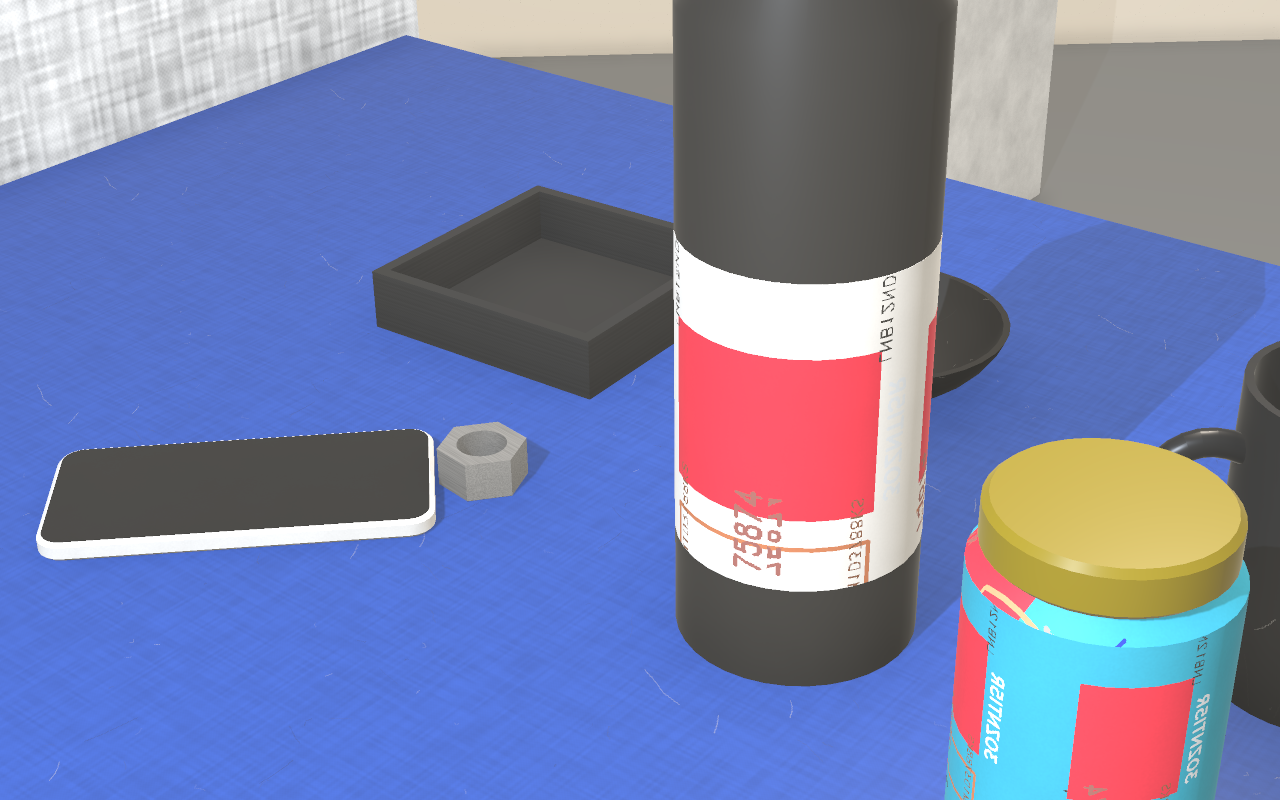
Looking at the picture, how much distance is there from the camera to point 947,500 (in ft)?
2.566

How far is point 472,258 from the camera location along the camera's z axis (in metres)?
0.960

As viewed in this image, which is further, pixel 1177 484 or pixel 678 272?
pixel 678 272

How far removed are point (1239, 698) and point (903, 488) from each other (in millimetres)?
136

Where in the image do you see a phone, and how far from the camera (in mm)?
(239, 494), 777 mm

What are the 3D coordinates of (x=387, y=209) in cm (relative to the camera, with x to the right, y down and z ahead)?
(-13.6, -10.2, 104.6)

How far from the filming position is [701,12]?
0.581m

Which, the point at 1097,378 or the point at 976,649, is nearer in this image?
the point at 976,649

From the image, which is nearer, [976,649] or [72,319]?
[976,649]

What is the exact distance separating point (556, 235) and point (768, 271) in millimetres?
404

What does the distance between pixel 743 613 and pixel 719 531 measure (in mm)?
32

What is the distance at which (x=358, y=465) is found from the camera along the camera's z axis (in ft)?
2.611

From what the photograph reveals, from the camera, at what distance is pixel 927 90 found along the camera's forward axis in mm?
586

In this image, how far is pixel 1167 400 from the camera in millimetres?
851

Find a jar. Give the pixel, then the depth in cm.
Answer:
[1097, 627], 48.1 cm

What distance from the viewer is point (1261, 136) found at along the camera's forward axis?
3.189 meters

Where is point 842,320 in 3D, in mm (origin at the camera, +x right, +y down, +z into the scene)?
(63, -25, 609)

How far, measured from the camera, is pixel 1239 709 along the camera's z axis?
0.663m

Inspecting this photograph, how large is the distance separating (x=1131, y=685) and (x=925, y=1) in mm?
214
